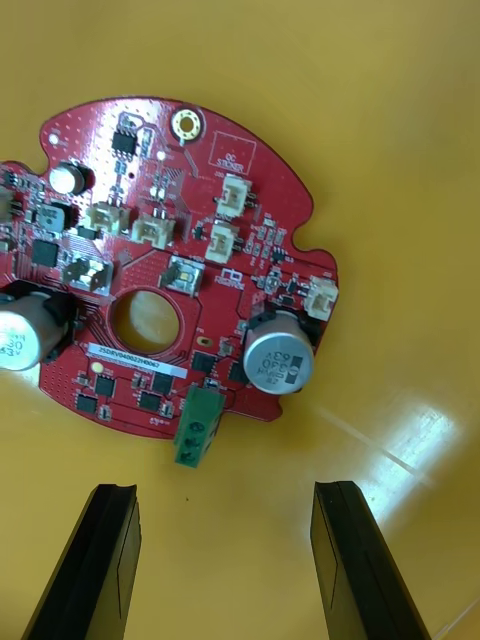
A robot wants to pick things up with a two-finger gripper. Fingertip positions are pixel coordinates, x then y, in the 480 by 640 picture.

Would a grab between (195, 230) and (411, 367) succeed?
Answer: No

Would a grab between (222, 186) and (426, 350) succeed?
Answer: No

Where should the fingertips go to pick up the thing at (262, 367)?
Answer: [[262, 260], [326, 392]]

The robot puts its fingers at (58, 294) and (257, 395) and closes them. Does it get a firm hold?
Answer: No

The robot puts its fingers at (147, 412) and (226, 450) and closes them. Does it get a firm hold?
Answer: Yes

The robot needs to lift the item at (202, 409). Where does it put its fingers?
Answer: [[143, 391], [249, 438]]

